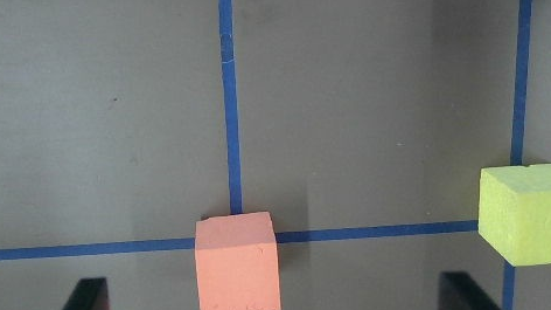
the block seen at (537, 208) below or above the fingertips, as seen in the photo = above
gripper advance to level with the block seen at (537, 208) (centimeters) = 23.5
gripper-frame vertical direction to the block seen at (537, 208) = down
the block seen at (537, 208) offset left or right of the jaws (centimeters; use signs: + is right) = 21.4
